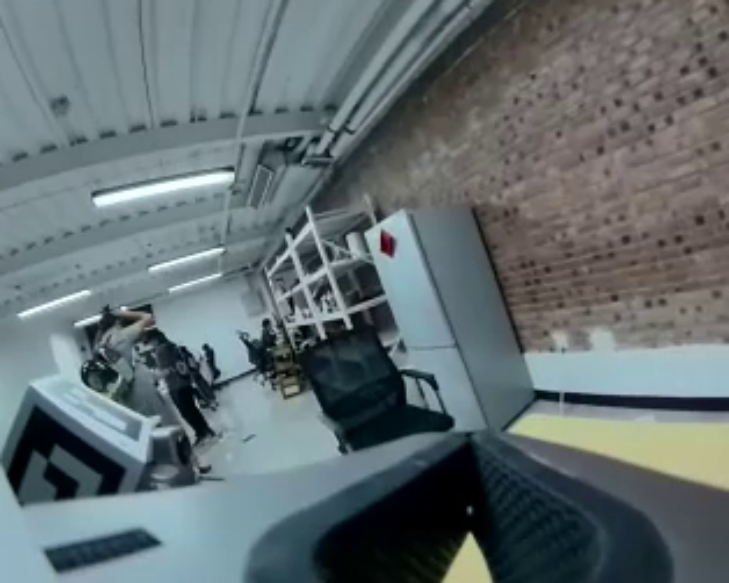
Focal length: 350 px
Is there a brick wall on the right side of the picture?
Yes, there is a brick wall on the right side.
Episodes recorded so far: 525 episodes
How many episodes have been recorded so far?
So far, 525 episodes have been recorded.
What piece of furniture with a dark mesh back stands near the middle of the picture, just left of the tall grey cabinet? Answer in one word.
Chair
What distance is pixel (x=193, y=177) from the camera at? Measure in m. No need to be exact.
2.8 metres
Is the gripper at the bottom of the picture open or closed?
The gripper is closed, with its fingers meeting at their tips.
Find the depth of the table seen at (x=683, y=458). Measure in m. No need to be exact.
0.4 metres
